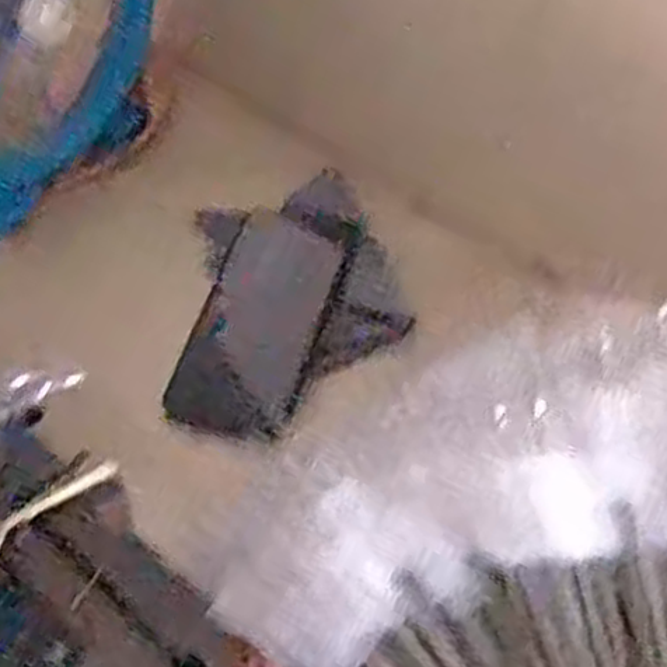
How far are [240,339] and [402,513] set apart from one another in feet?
0.75

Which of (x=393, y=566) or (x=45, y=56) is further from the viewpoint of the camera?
(x=45, y=56)

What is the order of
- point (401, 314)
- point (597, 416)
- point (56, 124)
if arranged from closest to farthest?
point (597, 416) → point (401, 314) → point (56, 124)

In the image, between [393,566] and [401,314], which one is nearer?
[393,566]

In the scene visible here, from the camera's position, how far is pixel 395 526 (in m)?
0.42

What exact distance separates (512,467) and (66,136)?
454 millimetres

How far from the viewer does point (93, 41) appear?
0.71 meters

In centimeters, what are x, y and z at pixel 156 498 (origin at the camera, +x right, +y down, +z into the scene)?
(-9.5, 8.8, 54.9)

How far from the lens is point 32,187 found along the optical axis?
72.4 cm

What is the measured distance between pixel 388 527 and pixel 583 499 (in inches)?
2.98

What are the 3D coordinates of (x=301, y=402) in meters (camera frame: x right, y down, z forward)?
(-0.019, 0.040, 0.596)

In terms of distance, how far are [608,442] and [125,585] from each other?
19.0cm

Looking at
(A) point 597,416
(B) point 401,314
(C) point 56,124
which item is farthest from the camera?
(C) point 56,124

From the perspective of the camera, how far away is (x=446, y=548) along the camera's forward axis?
42.3 cm

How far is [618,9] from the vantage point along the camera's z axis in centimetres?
56.3

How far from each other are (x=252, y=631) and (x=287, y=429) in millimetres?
164

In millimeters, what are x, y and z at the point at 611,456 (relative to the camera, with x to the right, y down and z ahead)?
(102, 45, 400)

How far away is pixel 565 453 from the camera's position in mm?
403

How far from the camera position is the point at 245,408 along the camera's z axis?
0.60m

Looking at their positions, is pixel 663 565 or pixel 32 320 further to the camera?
pixel 32 320

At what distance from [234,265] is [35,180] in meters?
0.18

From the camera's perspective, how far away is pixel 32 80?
0.68 metres

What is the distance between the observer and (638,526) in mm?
405
